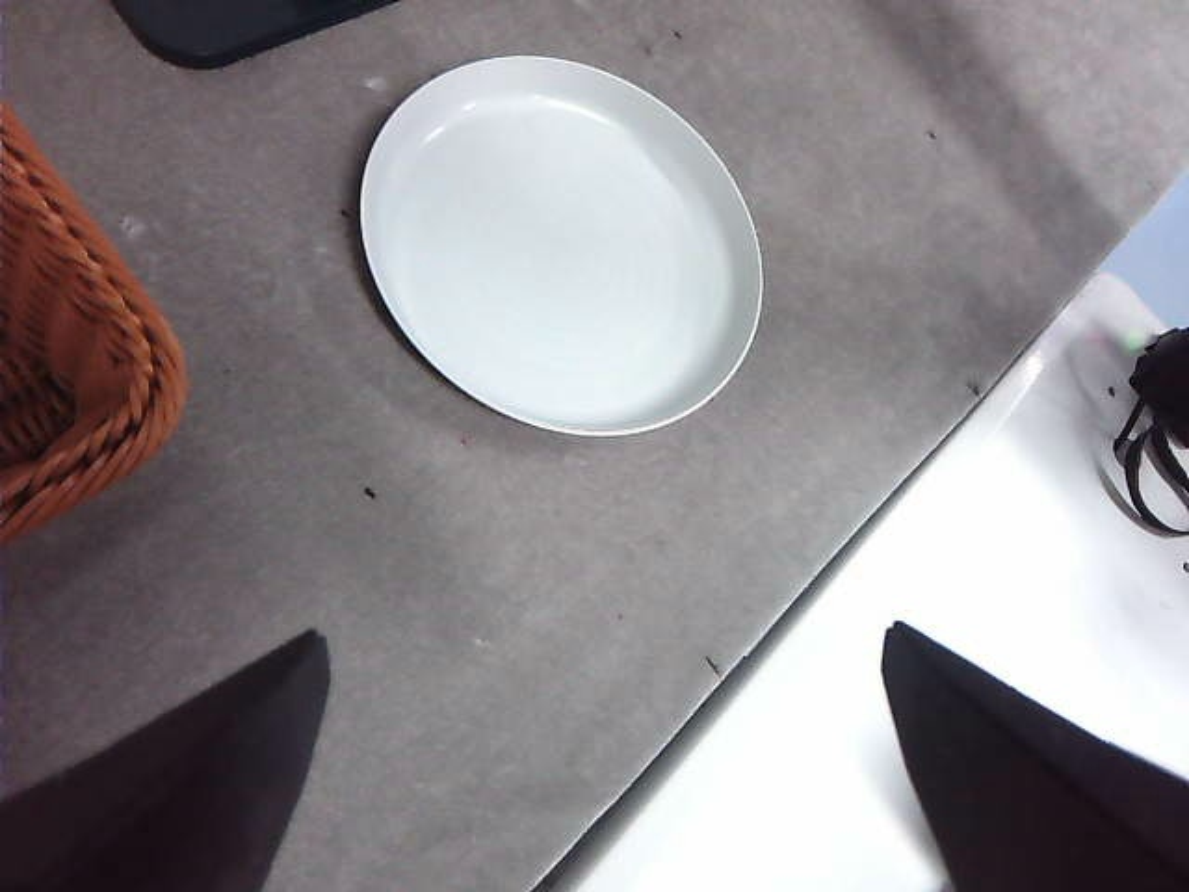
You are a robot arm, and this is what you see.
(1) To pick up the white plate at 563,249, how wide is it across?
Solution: Width-wise, the white plate at 563,249 comes in at 0.187 m.
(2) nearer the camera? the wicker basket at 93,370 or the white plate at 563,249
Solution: Between the white plate at 563,249 and the wicker basket at 93,370, the nearer to the camera turns out to be the wicker basket.
